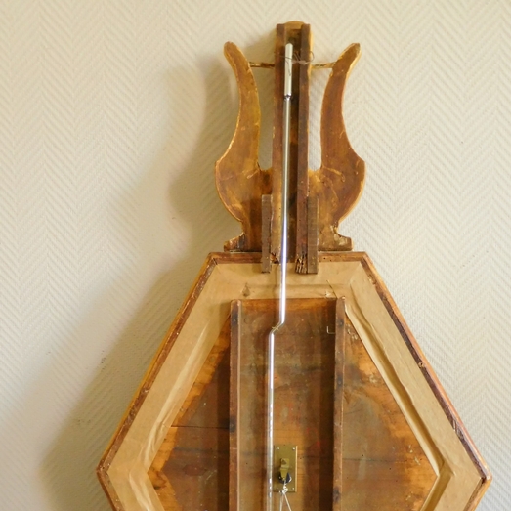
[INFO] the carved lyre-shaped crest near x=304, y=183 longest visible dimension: 34.3 centimetres
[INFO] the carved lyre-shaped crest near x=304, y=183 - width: 19.9 centimetres
